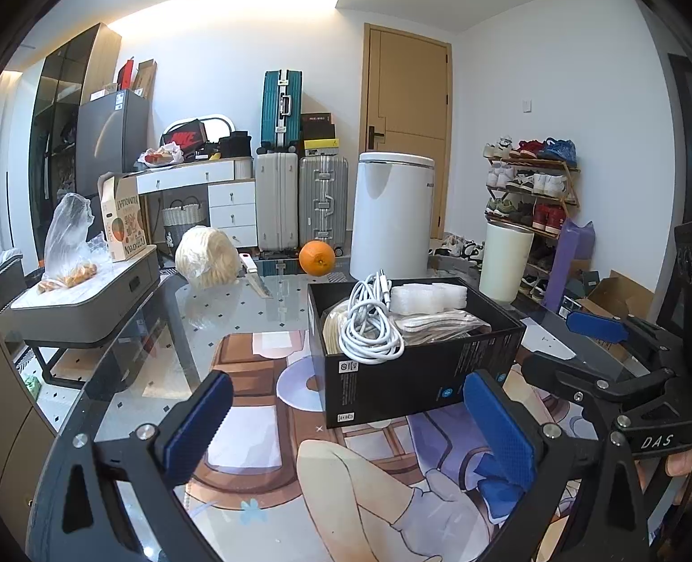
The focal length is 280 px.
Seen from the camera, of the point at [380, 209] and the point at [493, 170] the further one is the point at [493, 170].
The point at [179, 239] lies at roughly 1.81 m from the camera.
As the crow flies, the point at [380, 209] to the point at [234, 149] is 1.69 m.
